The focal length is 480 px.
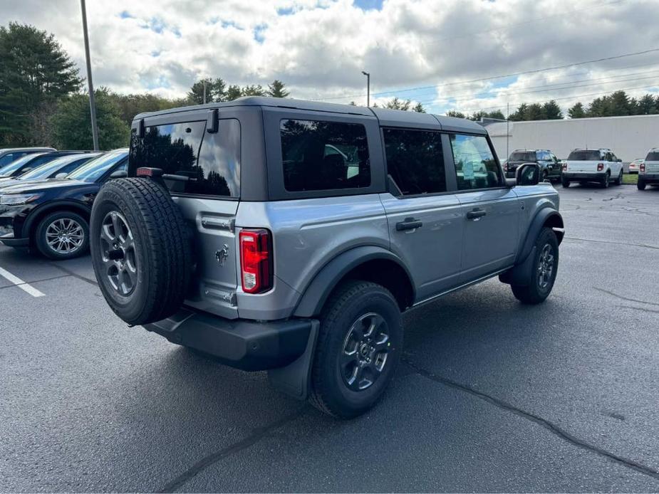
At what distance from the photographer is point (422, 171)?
3.73 m

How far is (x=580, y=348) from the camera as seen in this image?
407 centimetres

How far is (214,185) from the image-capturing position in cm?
284

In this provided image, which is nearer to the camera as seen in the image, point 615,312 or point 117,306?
point 117,306

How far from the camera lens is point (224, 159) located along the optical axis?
9.16 feet

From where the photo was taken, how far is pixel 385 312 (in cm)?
317

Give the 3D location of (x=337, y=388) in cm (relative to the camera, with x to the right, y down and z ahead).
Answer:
(5, 84, 285)

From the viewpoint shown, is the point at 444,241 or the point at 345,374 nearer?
the point at 345,374

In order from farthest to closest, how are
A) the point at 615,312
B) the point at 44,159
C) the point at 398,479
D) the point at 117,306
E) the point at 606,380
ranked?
the point at 44,159 → the point at 615,312 → the point at 606,380 → the point at 117,306 → the point at 398,479

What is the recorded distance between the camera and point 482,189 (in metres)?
4.34

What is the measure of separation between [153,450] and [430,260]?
227 centimetres

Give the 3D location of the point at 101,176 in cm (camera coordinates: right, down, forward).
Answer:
(-381, -119, 805)

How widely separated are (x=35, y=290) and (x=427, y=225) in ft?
16.3

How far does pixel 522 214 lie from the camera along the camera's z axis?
4.80m

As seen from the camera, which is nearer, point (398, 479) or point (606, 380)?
point (398, 479)

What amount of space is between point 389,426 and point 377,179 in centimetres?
161

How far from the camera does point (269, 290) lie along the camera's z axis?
102 inches

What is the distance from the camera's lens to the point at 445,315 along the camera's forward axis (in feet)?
16.3

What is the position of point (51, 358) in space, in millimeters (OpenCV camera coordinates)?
(-2265, 909, 3928)

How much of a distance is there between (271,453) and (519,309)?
3.41 meters

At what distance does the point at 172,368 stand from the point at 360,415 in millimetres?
1569

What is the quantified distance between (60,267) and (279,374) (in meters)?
5.61

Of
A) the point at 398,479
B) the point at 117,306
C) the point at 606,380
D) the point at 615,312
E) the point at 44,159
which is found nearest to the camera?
the point at 398,479
